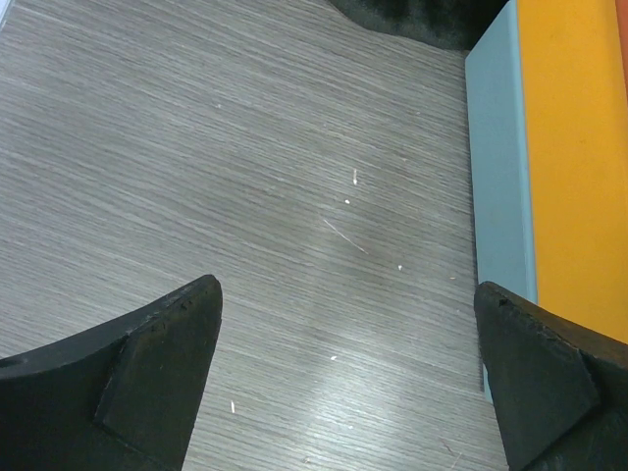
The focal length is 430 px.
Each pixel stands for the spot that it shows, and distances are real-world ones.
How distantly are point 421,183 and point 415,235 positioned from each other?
1.43 inches

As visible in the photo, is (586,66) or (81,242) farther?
(81,242)

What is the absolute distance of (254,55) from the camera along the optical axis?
0.942ft

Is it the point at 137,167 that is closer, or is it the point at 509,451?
the point at 509,451

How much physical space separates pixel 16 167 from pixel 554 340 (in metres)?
0.309

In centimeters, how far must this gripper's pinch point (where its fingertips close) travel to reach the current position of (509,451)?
7.0

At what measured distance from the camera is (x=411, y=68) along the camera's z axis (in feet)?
0.948

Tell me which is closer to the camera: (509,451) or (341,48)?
(509,451)

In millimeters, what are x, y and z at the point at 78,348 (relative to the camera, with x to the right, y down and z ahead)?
(-46, 22, 87)

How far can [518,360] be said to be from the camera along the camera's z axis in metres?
0.104

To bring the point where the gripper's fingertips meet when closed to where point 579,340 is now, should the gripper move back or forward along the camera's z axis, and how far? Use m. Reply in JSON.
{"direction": "back", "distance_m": 0.065}

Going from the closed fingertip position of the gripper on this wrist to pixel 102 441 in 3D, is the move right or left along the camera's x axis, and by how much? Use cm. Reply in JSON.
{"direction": "left", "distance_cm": 5.0}

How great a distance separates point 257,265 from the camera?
0.903 ft

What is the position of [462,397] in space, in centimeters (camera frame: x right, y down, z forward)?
(9.8, 10.7, 27.0)

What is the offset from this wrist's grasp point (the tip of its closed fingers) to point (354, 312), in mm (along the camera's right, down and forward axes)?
(16, 31, 125)

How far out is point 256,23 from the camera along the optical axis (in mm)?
289

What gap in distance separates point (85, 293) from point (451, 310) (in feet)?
0.760

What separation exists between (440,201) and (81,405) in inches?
9.71

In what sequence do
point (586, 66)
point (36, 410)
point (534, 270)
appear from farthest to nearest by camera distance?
1. point (534, 270)
2. point (586, 66)
3. point (36, 410)

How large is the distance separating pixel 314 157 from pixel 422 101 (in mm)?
85

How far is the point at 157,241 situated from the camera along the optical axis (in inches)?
10.83

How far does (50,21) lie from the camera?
0.937 feet

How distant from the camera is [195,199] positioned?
27.8cm

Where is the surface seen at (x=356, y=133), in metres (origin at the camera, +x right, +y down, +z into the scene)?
(0.029, -0.068, 0.284)

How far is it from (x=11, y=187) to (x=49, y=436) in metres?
0.260

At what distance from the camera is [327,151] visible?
0.927 ft

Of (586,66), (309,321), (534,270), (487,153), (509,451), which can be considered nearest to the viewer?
(509,451)
